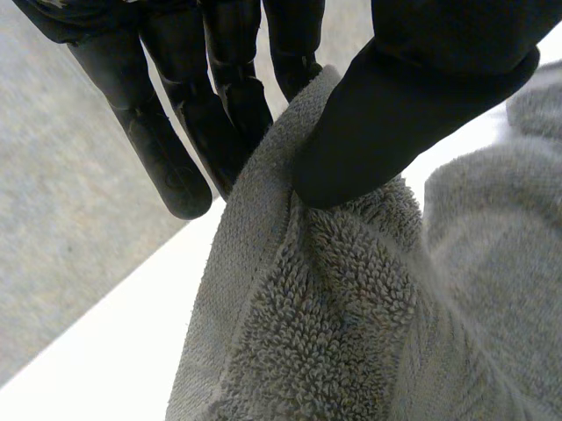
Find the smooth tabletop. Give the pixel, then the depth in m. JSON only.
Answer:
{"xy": [106, 352], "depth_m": 0.441}

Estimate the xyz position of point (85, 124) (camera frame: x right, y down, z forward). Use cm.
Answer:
(-31.7, -14.5, 55.3)

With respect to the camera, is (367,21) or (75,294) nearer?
(75,294)

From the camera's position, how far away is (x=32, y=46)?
0.505 meters

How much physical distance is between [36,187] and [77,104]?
5.68 inches

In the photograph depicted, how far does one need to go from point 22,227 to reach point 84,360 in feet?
0.765

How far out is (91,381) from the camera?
407 mm

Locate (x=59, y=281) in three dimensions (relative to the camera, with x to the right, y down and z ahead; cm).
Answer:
(-36.4, 11.1, 56.0)

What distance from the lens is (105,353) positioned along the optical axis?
0.439 metres

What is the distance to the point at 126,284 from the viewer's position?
1.926ft

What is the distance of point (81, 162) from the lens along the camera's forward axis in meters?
0.556

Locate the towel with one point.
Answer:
(334,307)

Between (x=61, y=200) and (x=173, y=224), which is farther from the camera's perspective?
(x=173, y=224)

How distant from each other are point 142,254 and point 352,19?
701mm

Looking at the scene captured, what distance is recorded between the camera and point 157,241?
0.634 meters

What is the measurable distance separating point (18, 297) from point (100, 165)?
0.242 meters

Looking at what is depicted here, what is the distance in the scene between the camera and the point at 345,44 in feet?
2.634

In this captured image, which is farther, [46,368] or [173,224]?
[173,224]

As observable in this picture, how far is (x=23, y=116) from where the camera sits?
1.672ft
